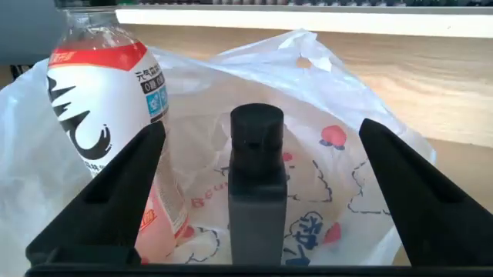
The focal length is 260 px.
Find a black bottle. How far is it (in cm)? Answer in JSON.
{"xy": [256, 200], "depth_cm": 15.1}
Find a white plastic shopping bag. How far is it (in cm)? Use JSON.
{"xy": [338, 100], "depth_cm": 22.6}
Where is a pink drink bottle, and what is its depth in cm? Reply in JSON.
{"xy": [108, 100], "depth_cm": 14.3}
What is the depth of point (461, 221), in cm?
7.0
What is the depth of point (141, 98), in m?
0.152
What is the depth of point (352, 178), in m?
0.253
